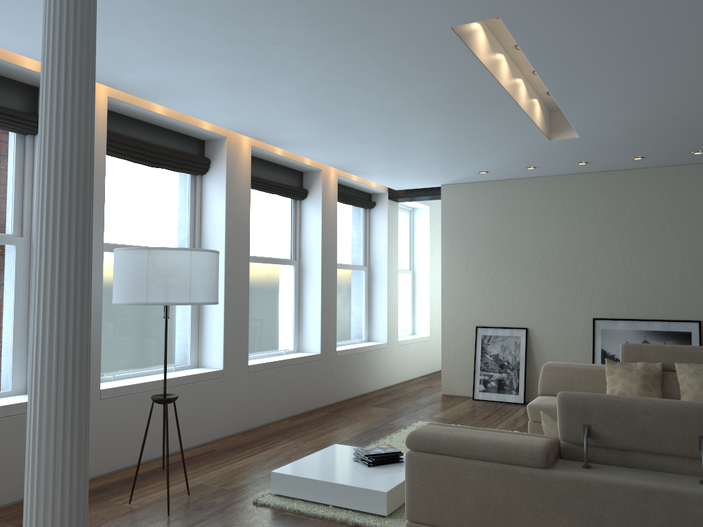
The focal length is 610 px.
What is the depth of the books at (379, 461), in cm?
455.7
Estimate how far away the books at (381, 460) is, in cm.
455.6
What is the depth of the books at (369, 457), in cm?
458.0
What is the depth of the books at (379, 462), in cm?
455.5
